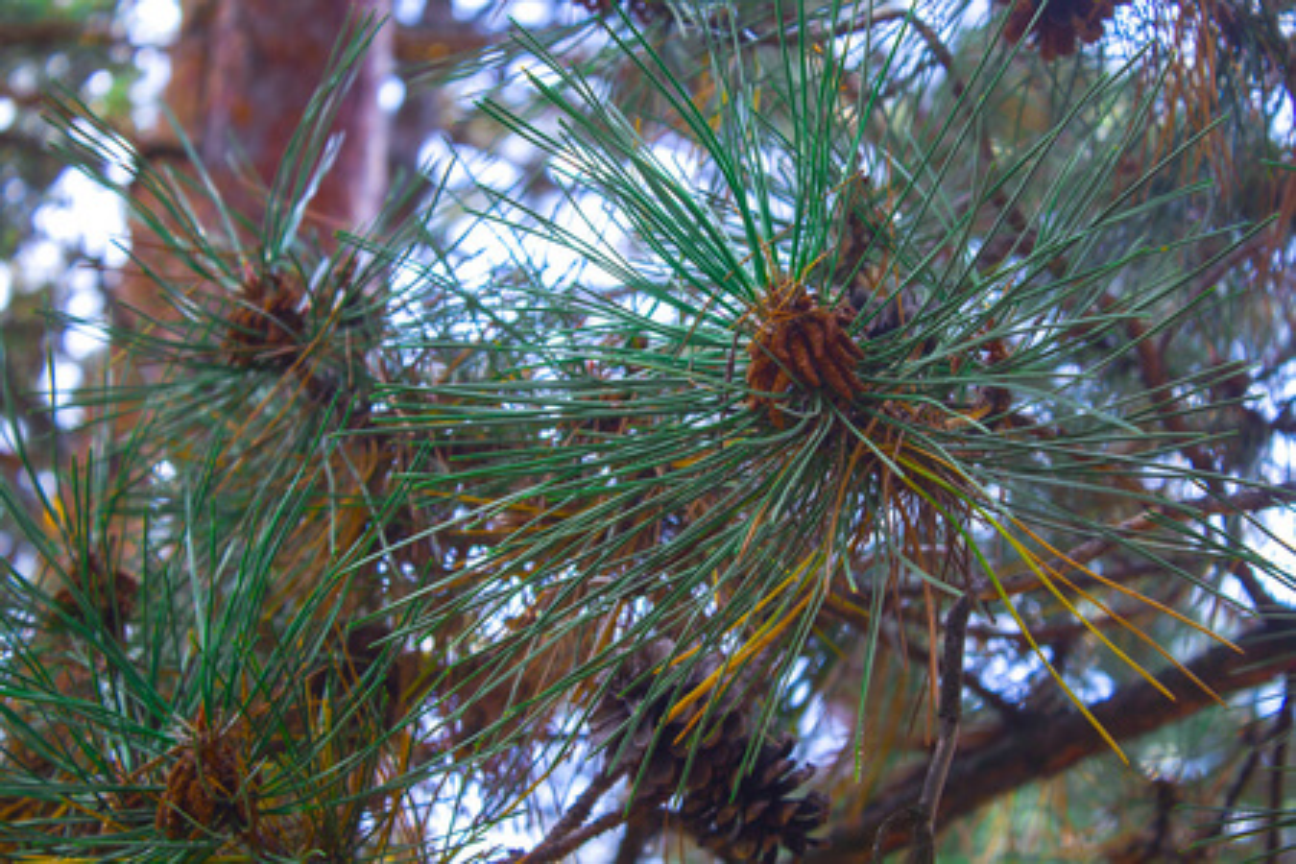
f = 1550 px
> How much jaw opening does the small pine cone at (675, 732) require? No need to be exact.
The small pine cone at (675, 732) has a width of 6 centimeters.
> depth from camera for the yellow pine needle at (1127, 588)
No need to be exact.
The depth at the yellow pine needle at (1127, 588) is 49 centimeters.
